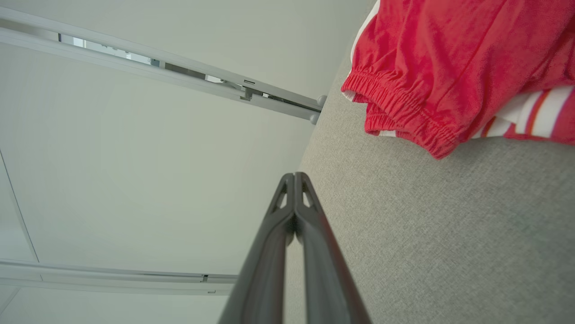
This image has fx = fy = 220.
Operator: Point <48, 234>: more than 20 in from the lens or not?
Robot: Yes.
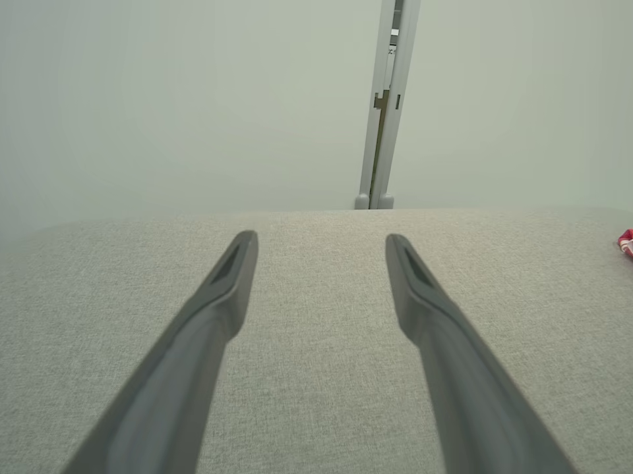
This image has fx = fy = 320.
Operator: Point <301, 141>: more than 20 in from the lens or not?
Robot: Yes.
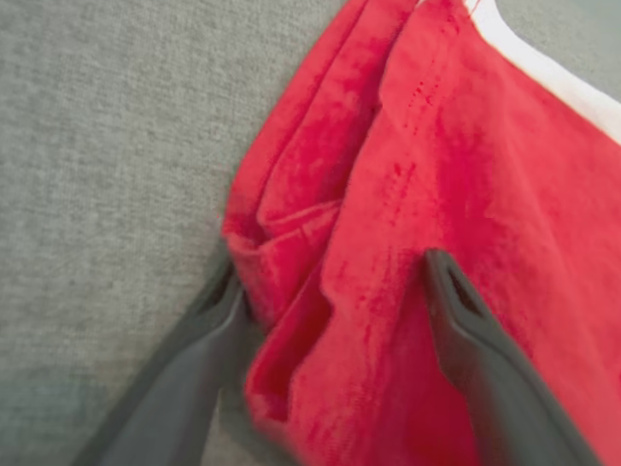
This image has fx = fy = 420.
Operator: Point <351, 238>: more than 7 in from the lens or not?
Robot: No.
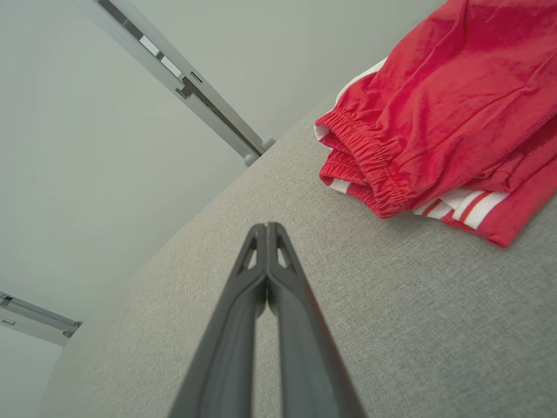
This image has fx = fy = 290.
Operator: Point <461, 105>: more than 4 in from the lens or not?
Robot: Yes.
